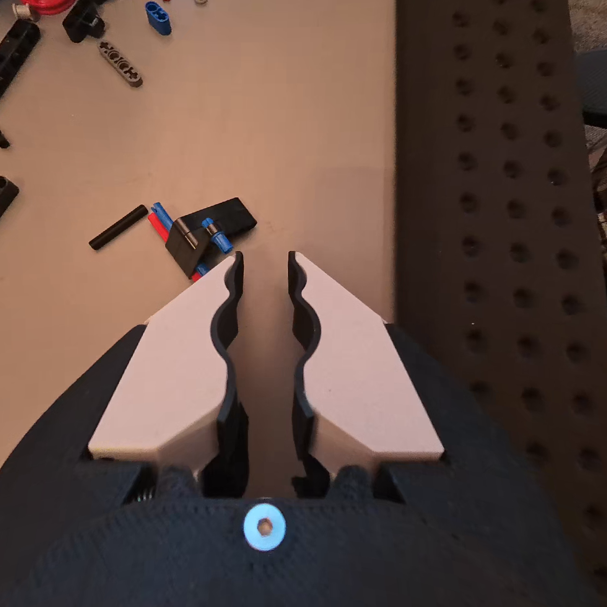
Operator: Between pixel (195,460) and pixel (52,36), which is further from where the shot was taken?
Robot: Pixel (52,36).
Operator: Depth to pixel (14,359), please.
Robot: 135 mm.
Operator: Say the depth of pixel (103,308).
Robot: 146 mm.
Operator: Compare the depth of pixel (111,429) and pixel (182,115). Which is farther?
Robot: Pixel (182,115).
